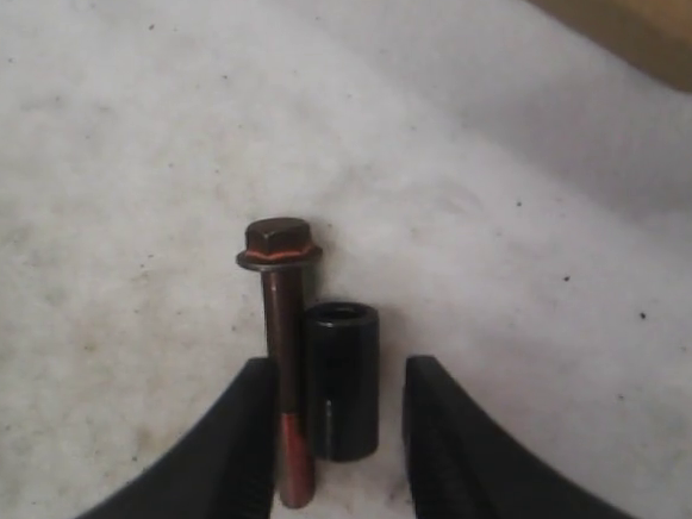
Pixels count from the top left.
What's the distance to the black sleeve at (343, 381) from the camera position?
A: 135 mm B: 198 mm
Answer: A
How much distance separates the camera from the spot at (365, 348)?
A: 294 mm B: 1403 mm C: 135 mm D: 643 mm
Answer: C
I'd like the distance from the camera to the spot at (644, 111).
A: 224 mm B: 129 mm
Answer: B
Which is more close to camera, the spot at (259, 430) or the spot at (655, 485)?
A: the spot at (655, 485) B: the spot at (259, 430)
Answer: B
